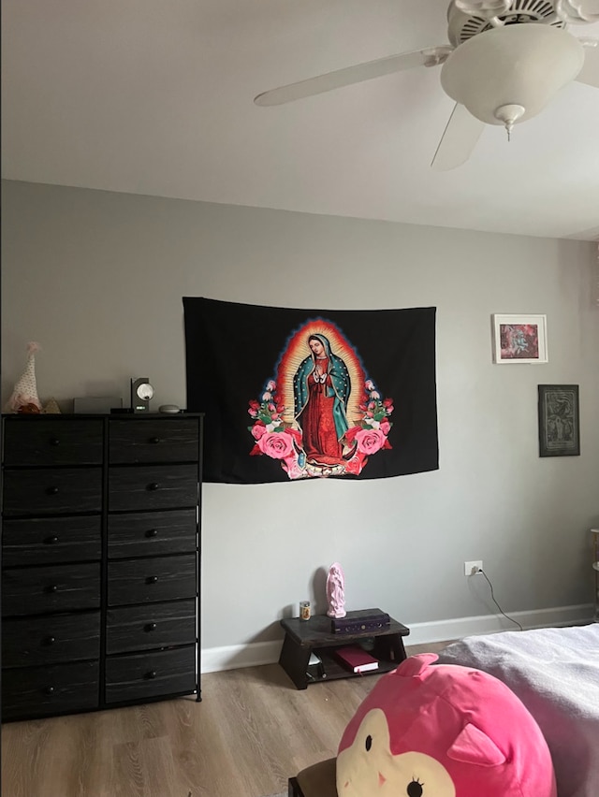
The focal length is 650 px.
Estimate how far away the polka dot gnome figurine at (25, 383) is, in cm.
298.6
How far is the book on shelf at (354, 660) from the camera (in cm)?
334.4
